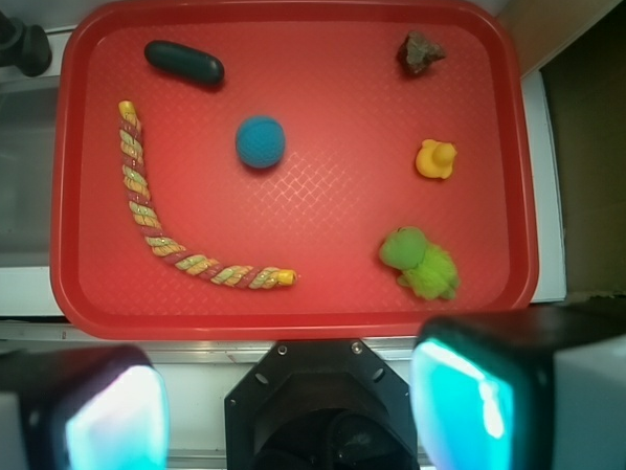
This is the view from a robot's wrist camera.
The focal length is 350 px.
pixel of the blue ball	x=261, y=141
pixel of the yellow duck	x=436, y=159
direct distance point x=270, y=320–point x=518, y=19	32.3 cm
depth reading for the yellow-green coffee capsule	can't see any yellow-green coffee capsule
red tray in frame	true
